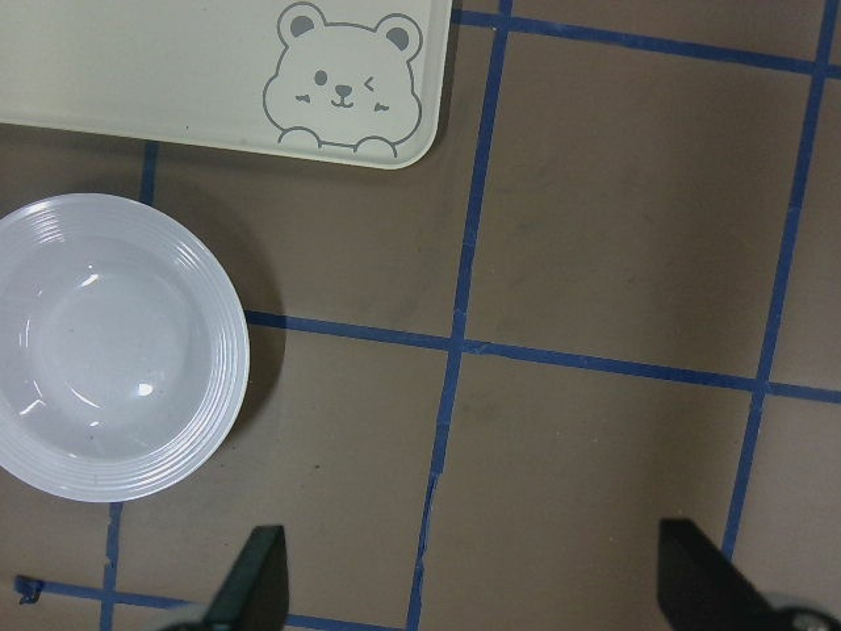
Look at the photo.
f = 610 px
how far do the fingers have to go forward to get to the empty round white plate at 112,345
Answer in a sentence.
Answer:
The along-axis distance from the fingertips to the empty round white plate at 112,345 works out to 30.3 cm.
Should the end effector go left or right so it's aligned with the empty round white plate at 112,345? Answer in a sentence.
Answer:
The lateral correction needed for the empty round white plate at 112,345 is to the left.
